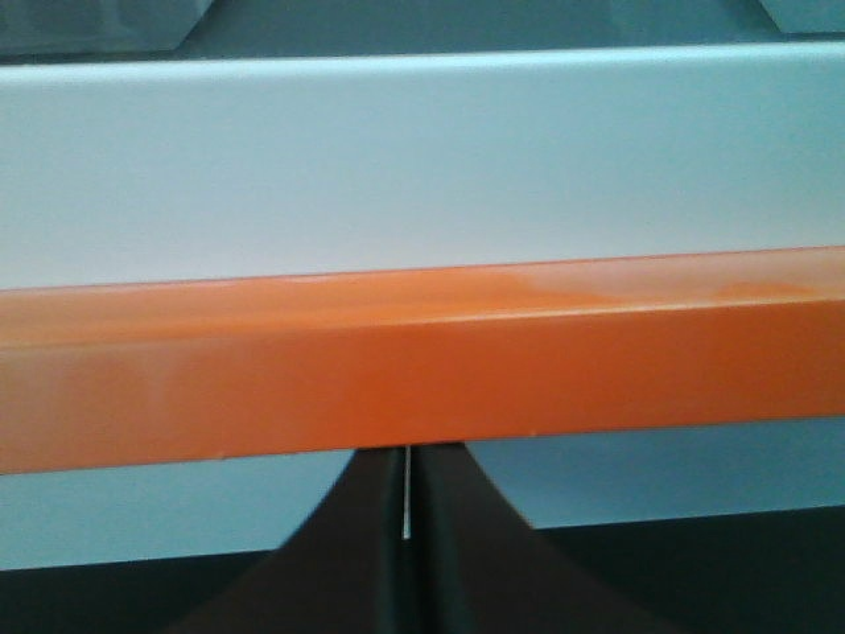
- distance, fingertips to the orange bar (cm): 2.8
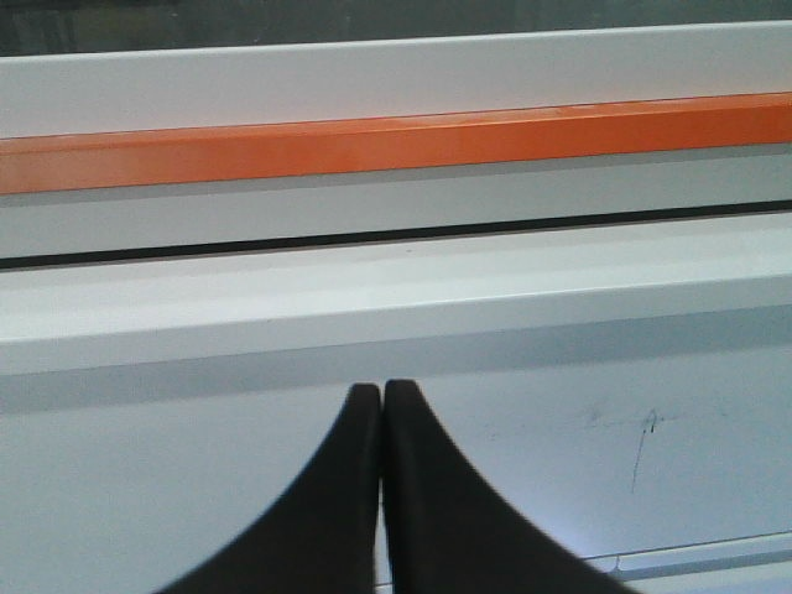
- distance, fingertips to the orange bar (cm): 20.2
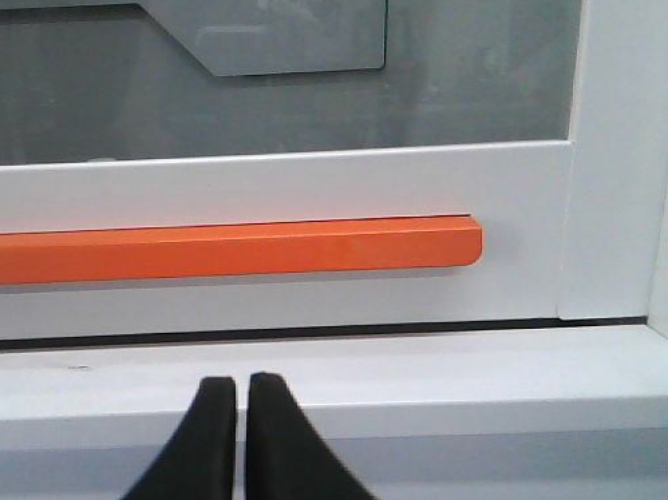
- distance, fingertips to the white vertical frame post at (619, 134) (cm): 31.3
